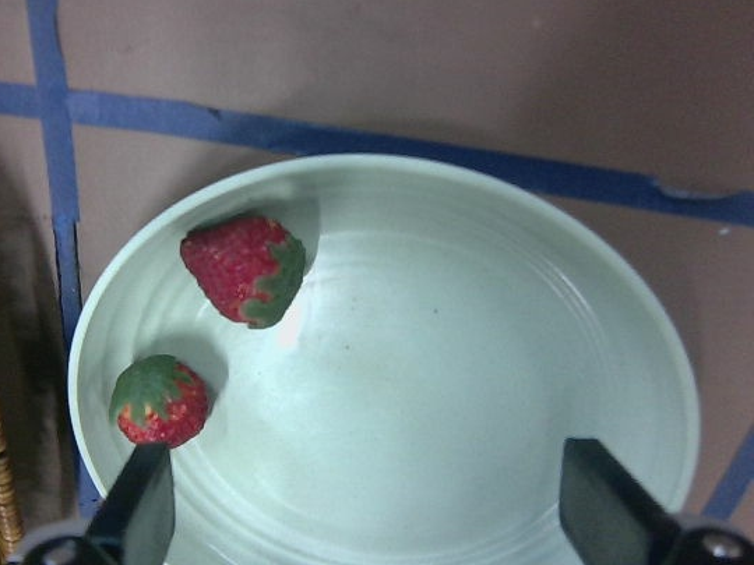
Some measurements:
In the wrist-mounted camera's picture, how far above or below the tool's aim does the plate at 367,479 appear?

0.044 m down

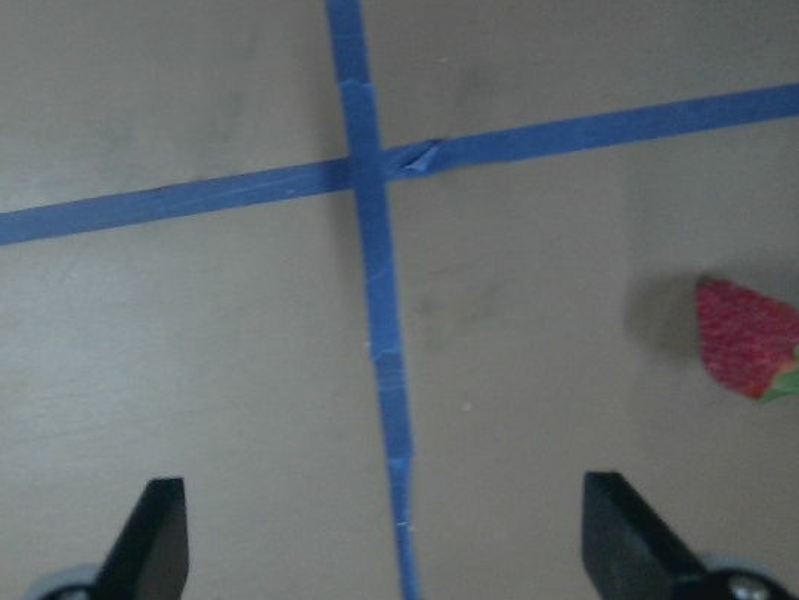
In the wrist-mounted camera's picture, how far above or below the tool's aim does the strawberry appear?

0.028 m up

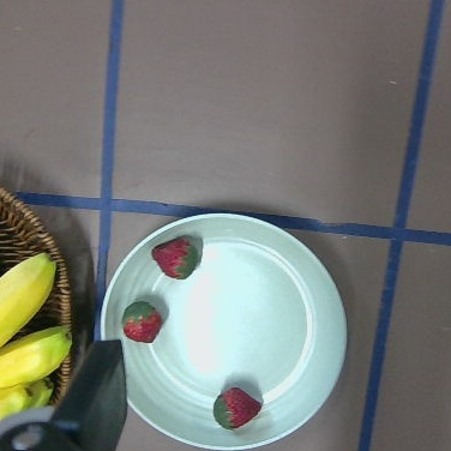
In the wrist-mounted camera's picture, how far above or below the tool's aim does the strawberry at 235,408 appear?

0.175 m down

